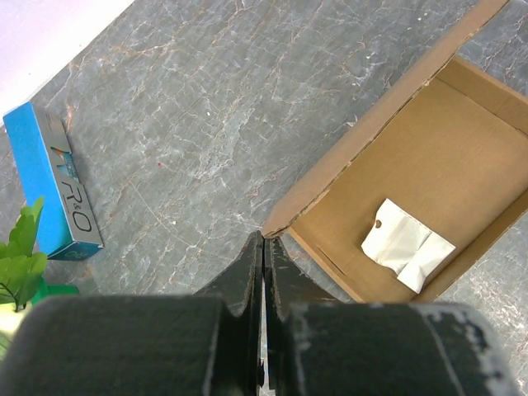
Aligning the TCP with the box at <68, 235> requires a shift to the left.
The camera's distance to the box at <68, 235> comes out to 0.323 m.
